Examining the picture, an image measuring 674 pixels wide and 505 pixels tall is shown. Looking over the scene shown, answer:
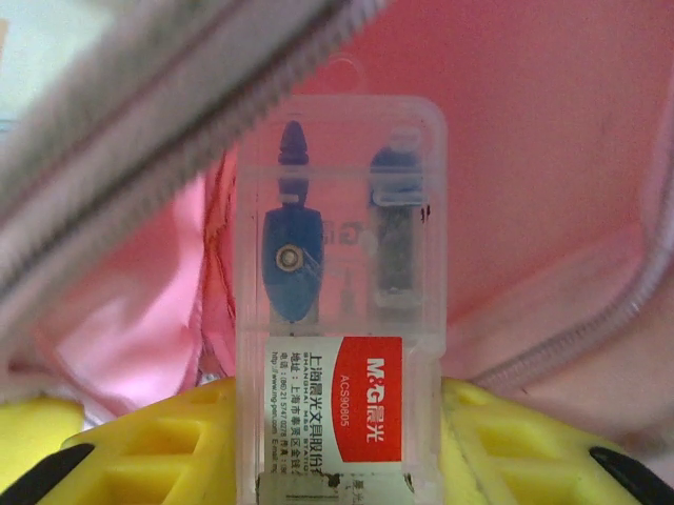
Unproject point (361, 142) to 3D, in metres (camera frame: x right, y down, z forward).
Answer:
(0.006, -0.025, 0.096)

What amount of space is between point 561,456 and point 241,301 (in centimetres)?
6.4

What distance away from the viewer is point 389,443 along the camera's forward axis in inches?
3.18

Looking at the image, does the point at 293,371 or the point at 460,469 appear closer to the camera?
the point at 460,469

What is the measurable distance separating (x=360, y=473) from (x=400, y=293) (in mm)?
38

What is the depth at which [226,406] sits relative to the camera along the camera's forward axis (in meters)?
0.08

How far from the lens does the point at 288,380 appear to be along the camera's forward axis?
0.08 m

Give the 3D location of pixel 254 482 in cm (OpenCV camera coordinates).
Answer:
(-1.5, 4.3, 7.7)

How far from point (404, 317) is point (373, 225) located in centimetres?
2.2

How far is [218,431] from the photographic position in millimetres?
68

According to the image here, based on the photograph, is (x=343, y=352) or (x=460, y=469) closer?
(x=460, y=469)

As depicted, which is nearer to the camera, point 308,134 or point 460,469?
point 460,469

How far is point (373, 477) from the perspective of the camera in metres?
0.08

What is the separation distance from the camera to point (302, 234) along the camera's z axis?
9.1cm

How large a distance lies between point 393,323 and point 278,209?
0.117 ft

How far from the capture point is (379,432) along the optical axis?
0.08 meters

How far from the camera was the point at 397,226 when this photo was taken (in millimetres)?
94
